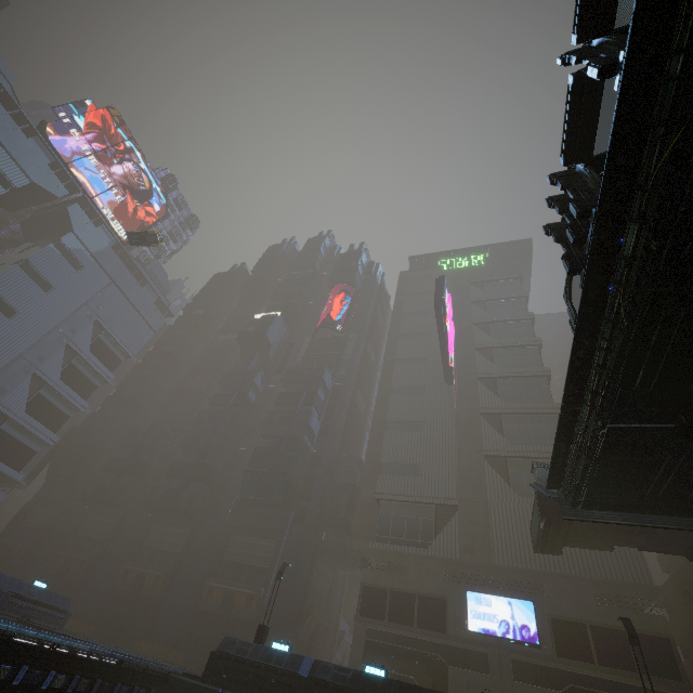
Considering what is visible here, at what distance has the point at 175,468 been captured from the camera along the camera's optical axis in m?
46.4

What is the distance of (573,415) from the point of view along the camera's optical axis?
11.8m

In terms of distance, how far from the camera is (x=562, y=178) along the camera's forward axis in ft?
31.4

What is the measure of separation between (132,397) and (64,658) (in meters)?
54.3

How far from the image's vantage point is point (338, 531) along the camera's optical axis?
40781 millimetres

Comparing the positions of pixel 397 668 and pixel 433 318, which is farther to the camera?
pixel 433 318

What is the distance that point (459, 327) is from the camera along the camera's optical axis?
5653cm

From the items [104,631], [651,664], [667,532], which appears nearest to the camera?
[667,532]

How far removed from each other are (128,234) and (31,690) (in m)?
38.2

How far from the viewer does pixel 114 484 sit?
4684cm

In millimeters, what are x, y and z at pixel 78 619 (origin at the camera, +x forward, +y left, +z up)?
(38031, 29415, -30009)

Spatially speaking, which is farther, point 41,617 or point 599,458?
point 41,617

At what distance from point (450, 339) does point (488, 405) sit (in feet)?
32.7

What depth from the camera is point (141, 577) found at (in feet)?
127

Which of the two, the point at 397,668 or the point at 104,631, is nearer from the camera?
the point at 397,668

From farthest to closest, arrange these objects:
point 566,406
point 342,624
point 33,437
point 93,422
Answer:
1. point 93,422
2. point 33,437
3. point 342,624
4. point 566,406

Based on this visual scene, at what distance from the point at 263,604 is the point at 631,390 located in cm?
3777

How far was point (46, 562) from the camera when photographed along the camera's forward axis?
44812 millimetres

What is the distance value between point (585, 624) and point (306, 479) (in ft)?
96.2

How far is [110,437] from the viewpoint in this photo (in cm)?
5781

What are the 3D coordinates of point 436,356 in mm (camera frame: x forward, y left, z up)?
(53094, -13854, -1576)

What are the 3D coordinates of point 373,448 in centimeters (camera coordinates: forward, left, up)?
(4766, -365, -1407)

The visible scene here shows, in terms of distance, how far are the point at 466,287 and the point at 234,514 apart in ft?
172
